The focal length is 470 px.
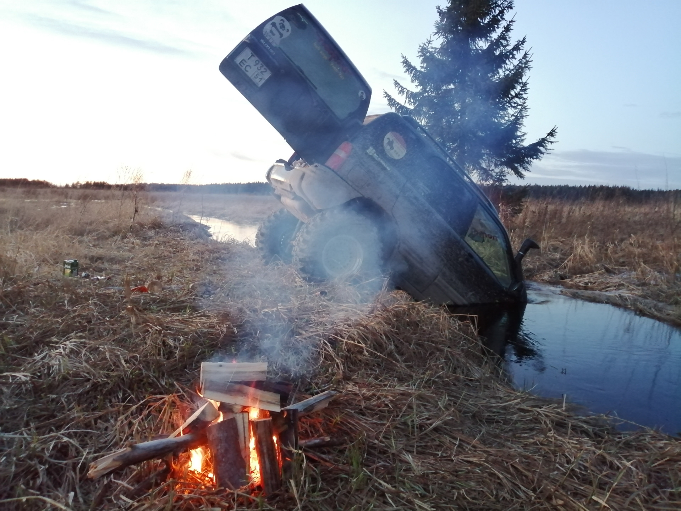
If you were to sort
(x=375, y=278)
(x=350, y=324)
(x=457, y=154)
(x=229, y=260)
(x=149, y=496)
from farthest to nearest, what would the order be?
(x=457, y=154)
(x=229, y=260)
(x=375, y=278)
(x=350, y=324)
(x=149, y=496)

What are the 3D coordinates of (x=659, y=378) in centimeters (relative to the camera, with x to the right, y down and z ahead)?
(311, 120, 462)

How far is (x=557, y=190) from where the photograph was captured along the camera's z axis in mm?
36469

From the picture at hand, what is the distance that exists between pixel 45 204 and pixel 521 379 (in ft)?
38.2

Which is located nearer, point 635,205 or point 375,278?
point 375,278

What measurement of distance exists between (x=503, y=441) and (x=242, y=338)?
1847 millimetres

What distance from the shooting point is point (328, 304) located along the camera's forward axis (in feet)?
14.1

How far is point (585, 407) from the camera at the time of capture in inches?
146

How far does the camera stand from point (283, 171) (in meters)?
6.88

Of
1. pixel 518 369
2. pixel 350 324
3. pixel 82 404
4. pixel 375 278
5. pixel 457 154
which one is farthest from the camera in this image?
pixel 457 154

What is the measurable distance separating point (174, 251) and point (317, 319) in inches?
171

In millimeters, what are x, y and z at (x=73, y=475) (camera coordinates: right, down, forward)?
(-1217, 1006, 2162)

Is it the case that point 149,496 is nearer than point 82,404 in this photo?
Yes

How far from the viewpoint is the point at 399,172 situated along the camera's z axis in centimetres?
575

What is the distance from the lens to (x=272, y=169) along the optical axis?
739 centimetres

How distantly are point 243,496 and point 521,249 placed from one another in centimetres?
553

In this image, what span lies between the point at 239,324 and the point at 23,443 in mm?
1524

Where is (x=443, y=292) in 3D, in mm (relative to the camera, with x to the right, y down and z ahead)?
(1334, 474, 6113)

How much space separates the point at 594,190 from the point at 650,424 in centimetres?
3006

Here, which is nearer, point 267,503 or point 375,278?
point 267,503

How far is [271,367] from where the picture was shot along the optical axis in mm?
3092

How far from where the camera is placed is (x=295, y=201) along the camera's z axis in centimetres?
628

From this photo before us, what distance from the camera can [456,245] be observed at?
6.01 metres
